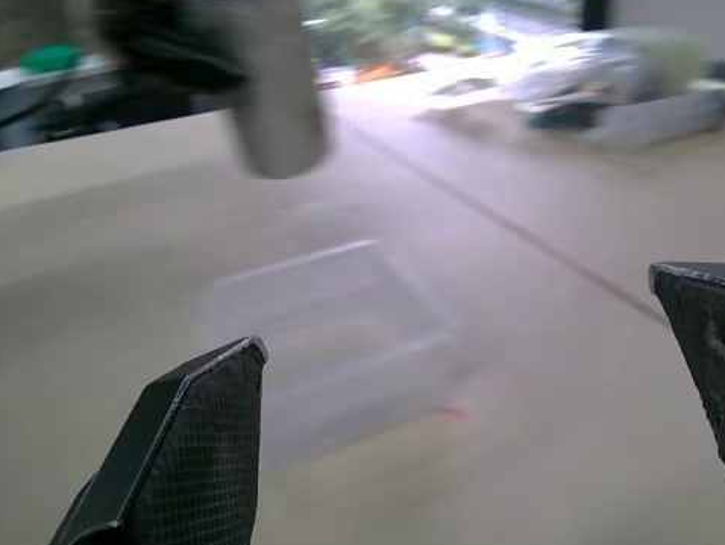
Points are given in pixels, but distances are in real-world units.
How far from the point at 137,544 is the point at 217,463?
19 mm

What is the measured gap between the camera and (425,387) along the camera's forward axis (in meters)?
0.276

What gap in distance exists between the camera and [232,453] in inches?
3.33

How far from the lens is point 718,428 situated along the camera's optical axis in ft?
0.257

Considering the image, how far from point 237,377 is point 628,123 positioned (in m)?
0.513

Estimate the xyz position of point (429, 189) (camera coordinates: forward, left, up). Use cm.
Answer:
(50.5, -5.8, 7.0)

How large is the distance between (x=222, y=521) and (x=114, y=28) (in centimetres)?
31.5

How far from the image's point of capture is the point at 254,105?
1.172ft

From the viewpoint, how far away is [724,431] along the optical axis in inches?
3.01

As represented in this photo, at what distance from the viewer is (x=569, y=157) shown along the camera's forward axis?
52.9 cm

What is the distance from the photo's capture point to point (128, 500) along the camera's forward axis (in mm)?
61

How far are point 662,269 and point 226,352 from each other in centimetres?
7.2

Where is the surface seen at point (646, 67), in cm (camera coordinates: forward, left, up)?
(57.1, -27.8, 20.1)

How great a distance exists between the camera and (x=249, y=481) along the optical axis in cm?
8.8

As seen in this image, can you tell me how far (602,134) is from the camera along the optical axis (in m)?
0.529

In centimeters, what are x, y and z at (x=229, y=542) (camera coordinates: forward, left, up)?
(7.7, 1.7, -3.5)

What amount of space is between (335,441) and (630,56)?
1.670ft

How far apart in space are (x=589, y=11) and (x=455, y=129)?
0.341 m
